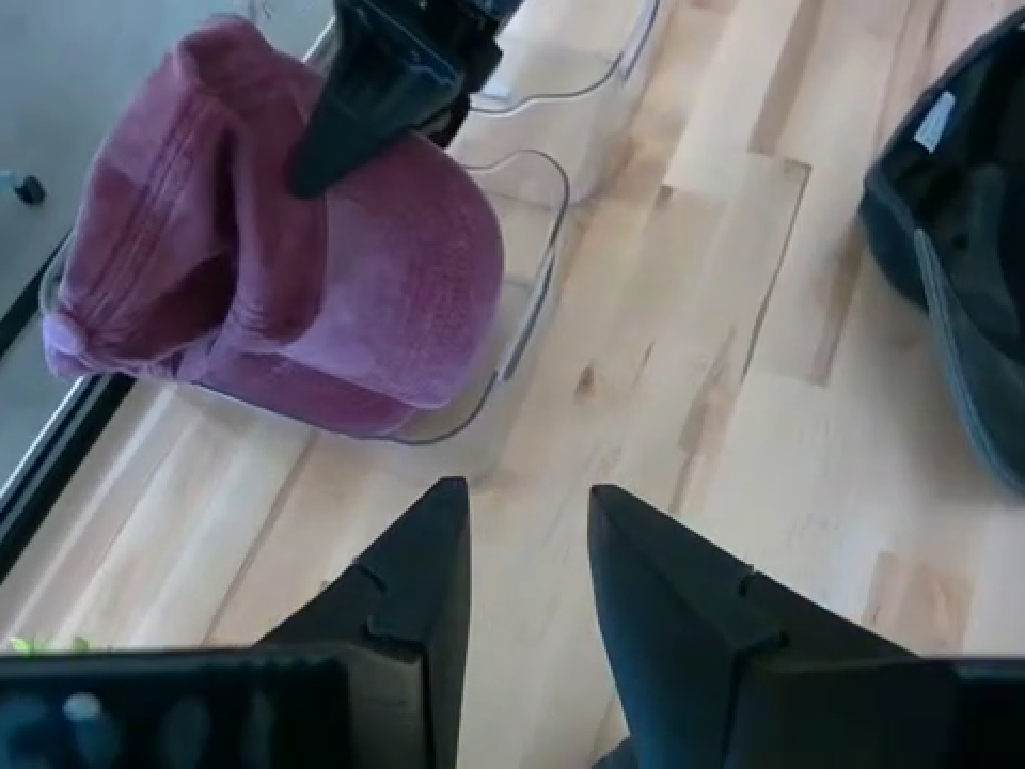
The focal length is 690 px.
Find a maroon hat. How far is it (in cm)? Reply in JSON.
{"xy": [278, 238], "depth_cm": 27.9}
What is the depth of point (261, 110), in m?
0.270
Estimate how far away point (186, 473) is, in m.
0.424
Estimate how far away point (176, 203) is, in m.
0.270
